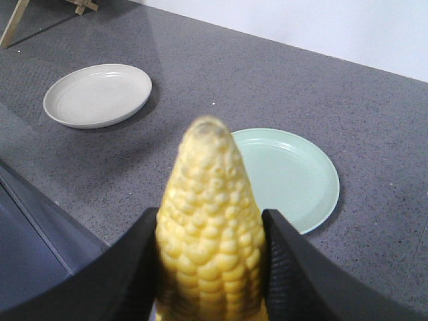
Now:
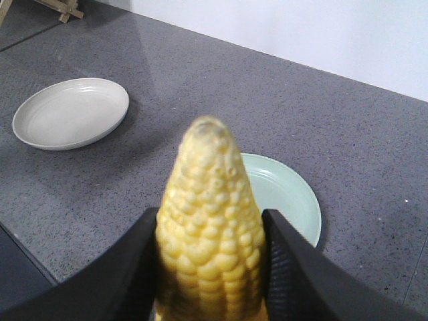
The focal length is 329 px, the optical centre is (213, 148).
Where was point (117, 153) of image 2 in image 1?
[143, 131]
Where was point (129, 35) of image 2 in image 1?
[144, 25]
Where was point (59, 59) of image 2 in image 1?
[79, 48]
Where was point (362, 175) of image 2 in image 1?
[373, 147]
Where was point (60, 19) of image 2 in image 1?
[76, 11]
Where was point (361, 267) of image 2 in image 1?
[376, 224]
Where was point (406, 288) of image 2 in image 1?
[417, 241]
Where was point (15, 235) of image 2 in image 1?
[56, 202]
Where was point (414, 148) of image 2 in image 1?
[420, 123]
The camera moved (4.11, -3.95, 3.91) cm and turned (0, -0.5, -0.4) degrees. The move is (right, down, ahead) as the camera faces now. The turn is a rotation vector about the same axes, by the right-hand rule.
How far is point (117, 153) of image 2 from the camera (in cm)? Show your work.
Same point in image 1: (143, 131)
Lens distortion: small
Corrected for the turn = (143, 131) rotated by (0, 0.5, 0.4) degrees = (146, 131)
Shift in x = 146 − 117 = 29 px
Pixels from centre = 146 − 213 = -67 px
Depth = (focal length × move right − pixels from centre × move ahead) / shift = (329 × 4.11 − (-67) × 3.91) / 29 = (1352.19 − (-261.97)) / 29 = 1614.16 / 29 = 55.7 cm
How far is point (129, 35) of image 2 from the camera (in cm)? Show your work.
Same point in image 1: (144, 25)
Lens distortion: small
Corrected for the turn = (144, 25) rotated by (0, 0.5, 0.4) degrees = (148, 25)
Shift in x = 148 − 129 = 19 px
Pixels from centre = 148 − 213 = -65 px
Depth = (focal length × move right − pixels from centre × move ahead) / shift = (329 × 4.11 − (-65) × 3.91) / 19 = (1352.19 − (-254.15)) / 19 = 1606.34 / 19 = 84.5 cm
